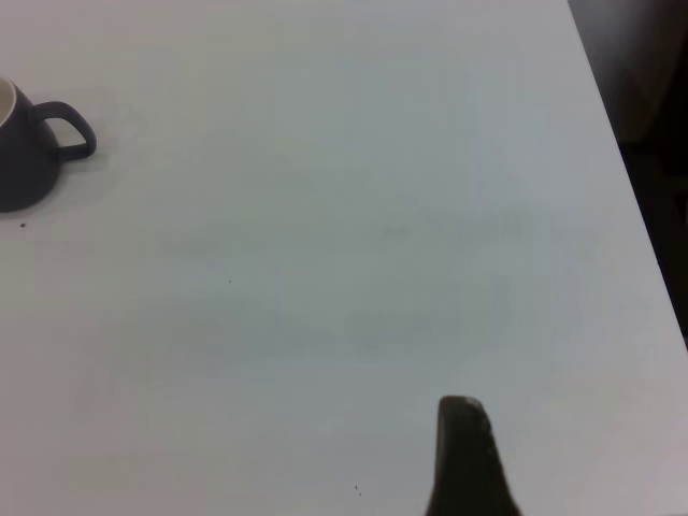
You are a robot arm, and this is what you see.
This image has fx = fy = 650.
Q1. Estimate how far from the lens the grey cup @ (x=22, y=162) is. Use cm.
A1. Estimated at 52.1cm.

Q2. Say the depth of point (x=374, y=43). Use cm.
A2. I'd estimate 65.4cm.

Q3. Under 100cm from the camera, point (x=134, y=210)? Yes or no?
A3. yes

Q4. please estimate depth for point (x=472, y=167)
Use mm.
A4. Maybe 578mm.

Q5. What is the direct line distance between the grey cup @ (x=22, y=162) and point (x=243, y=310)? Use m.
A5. About 0.210m.

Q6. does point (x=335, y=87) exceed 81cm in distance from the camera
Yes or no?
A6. no

